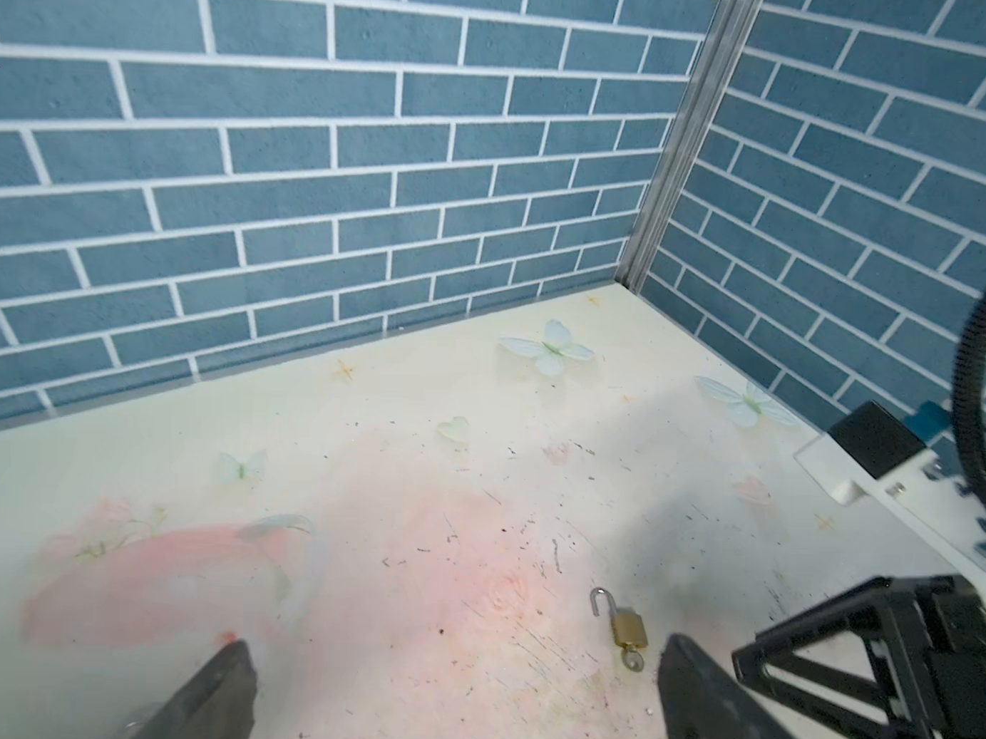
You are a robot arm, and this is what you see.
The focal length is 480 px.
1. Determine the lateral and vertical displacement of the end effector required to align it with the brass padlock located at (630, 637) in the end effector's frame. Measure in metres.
right 0.132 metres, then down 0.222 metres
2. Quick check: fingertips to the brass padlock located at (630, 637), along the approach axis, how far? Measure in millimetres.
170 millimetres
